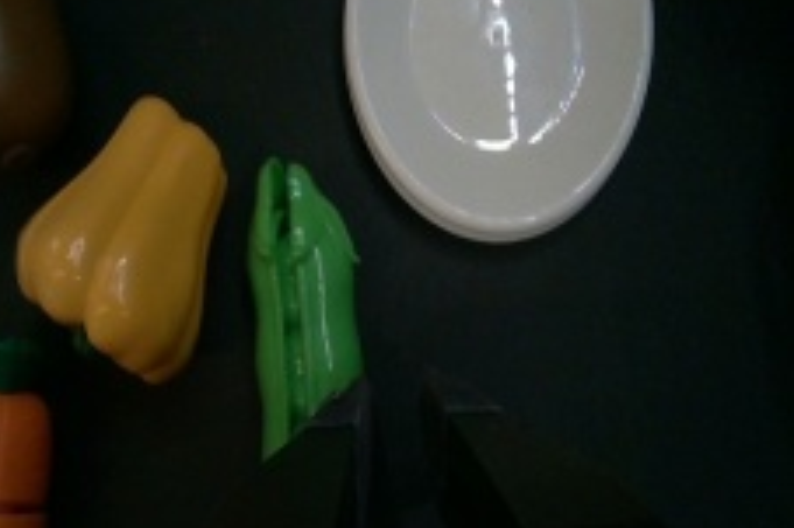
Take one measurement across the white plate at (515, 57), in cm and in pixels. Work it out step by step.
Physical span ~ 10.4 cm
Edges: (348, 66), (648, 66)
Span in the image = 648 - 348 = 300 px
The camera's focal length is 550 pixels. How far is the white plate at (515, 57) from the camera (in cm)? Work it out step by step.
Depth = focal length * physical span / span in the image = 550 * 10.4 / 300 = 19.1 cm
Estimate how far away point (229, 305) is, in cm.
18.8
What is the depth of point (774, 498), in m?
0.19
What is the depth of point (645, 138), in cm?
19.5
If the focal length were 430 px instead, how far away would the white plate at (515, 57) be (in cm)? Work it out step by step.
Depth = focal length * physical span / span in the image = 430 * 10.4 / 300 = 14.9 cm
